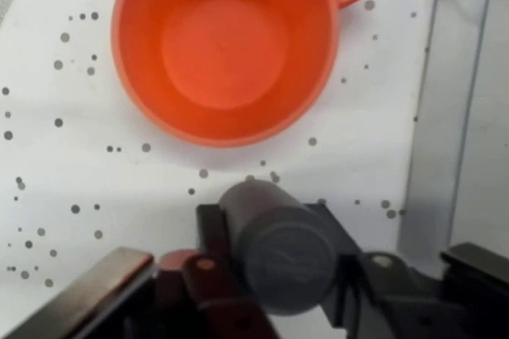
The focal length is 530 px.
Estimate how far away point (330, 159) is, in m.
0.178
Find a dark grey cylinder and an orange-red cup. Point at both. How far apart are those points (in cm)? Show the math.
Dark grey cylinder: at (283, 251), depth ≈ 13.3 cm
Orange-red cup: at (232, 1), depth ≈ 17.0 cm
Gap in the image plane ≈ 7.6 cm
Depth gap = 17.0 - 13.3 = 3.7 cm
Distance = sqrt(gap in the image plane^2 + depth gap^2) = sqrt(7.6^2 + 3.7^2) = 8.5 cm
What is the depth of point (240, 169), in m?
0.182
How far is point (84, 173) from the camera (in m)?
0.189
